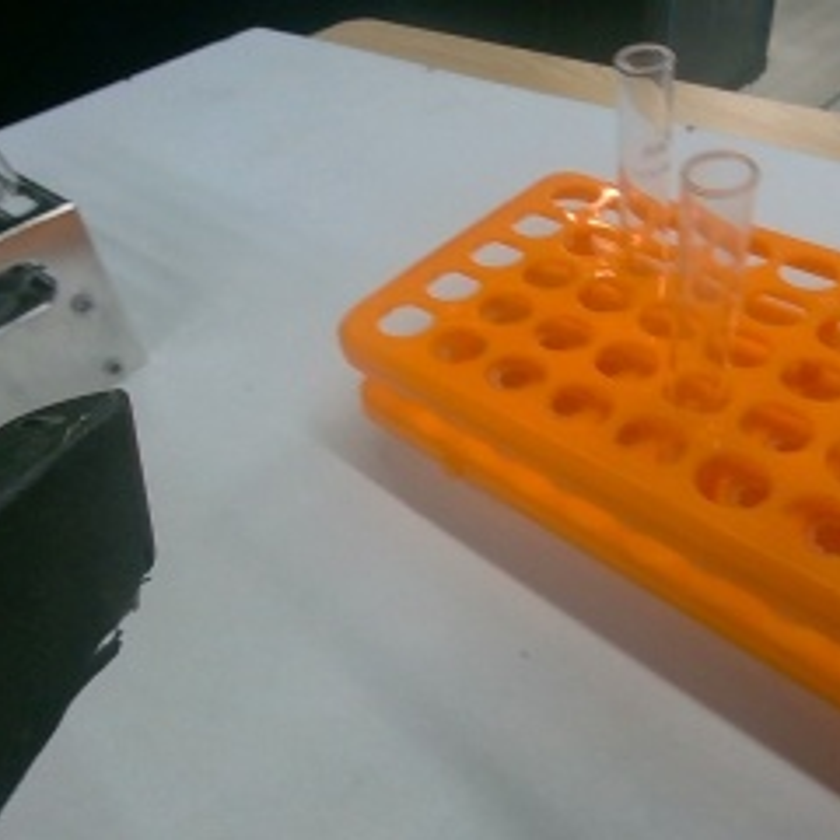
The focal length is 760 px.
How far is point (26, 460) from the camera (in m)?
0.069
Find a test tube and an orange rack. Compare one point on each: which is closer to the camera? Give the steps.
Test tube: pixel (719, 173), depth: about 15.4 cm
Orange rack: pixel (733, 502), depth: about 18.2 cm
Compare the depths: 15.4 < 18.2
Answer: test tube
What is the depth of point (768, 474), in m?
0.181
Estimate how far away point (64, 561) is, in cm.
7.1
